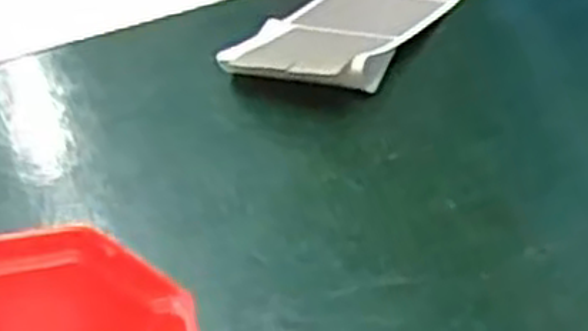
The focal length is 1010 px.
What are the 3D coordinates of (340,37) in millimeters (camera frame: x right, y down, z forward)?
(17, -48, 381)

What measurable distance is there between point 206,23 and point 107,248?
0.215m

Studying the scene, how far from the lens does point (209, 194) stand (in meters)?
0.326

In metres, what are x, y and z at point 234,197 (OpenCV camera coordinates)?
(-0.018, 0.010, 0.325)

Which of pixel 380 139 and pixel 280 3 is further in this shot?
pixel 280 3

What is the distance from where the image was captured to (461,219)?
0.305 m

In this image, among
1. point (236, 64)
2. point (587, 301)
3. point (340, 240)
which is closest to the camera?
point (587, 301)

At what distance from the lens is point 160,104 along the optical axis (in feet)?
1.219

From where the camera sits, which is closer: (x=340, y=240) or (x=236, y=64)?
(x=340, y=240)

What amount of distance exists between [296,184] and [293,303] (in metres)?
0.056

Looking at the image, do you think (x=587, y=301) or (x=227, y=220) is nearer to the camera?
(x=587, y=301)

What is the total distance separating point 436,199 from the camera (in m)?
0.315

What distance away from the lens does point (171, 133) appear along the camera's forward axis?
1.169 feet

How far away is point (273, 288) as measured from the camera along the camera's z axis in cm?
29.0

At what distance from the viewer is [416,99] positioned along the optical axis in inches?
14.45

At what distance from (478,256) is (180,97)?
136 millimetres

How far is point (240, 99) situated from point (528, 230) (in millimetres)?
125

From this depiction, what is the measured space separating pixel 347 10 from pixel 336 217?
125 mm

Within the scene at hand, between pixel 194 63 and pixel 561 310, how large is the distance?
0.604ft

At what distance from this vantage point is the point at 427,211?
1.017 ft

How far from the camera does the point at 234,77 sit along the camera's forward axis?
0.378m

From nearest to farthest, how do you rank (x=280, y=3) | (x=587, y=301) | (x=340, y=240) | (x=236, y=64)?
(x=587, y=301)
(x=340, y=240)
(x=236, y=64)
(x=280, y=3)

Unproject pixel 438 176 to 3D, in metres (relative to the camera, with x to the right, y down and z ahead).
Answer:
(0.047, 0.004, 0.325)
